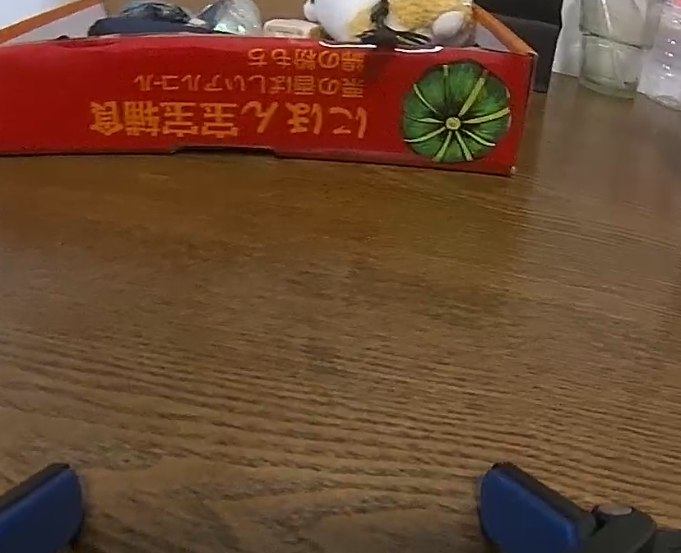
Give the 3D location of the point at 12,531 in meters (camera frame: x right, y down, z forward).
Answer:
(-0.056, 0.043, 0.088)

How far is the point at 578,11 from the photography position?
557 millimetres

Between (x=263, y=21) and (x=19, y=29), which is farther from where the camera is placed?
(x=263, y=21)

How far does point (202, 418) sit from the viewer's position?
0.560 ft

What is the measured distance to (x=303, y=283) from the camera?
0.232 meters

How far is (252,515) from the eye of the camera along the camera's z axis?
144 millimetres

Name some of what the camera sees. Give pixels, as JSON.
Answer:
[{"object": "glass", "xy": [613, 40]}]

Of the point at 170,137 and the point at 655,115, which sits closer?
the point at 170,137

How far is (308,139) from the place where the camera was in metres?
0.319

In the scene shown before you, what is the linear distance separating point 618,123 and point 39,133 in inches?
16.70

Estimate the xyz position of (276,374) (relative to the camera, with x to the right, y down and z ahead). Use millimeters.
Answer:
(-20, 31, 189)

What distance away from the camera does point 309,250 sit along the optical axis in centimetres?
25.1

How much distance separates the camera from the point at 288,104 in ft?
1.006

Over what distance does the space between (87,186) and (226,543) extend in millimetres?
220

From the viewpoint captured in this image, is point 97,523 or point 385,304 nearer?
point 97,523

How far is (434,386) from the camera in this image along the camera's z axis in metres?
0.188

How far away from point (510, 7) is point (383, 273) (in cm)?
35.4

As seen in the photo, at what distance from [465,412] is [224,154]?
0.694ft
